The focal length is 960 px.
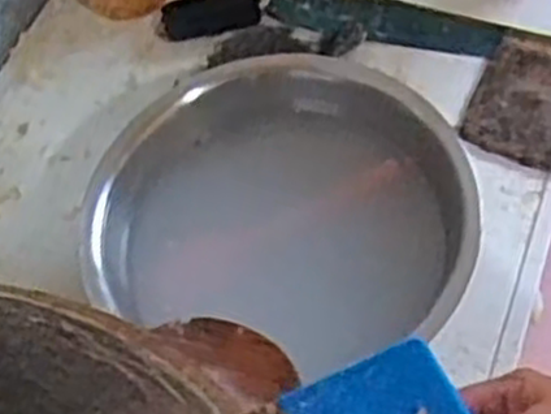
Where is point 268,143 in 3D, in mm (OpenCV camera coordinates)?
(-7, -60, 919)

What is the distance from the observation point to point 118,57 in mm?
1119

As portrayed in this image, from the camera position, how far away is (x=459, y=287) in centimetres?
79.0

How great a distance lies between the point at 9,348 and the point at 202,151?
1.172 feet

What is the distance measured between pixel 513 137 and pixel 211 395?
0.523 metres

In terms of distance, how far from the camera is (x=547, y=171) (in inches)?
38.18

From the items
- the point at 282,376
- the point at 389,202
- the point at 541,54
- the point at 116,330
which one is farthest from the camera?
the point at 541,54

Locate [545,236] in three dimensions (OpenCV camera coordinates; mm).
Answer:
(272, 30, 954)

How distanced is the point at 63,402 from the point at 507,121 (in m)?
0.588

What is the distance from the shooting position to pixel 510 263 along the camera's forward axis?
0.938 m

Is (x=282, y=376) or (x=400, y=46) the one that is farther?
(x=400, y=46)

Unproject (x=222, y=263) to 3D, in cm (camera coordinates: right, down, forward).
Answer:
(-4.8, 5.2, 90.5)

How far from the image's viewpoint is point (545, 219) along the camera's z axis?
956 mm

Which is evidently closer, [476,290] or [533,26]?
[476,290]

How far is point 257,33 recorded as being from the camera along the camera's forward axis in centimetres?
109.3

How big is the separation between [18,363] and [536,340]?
0.982 meters

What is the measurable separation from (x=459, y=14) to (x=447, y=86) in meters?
0.093

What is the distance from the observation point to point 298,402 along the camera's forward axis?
1.680 feet

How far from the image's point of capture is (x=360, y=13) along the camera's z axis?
109.4 cm

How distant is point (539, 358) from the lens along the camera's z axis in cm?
140.1

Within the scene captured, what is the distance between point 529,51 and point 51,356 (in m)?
0.651

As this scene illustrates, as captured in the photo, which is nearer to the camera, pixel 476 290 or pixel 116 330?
pixel 116 330

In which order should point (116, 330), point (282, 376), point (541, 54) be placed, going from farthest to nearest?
point (541, 54)
point (282, 376)
point (116, 330)
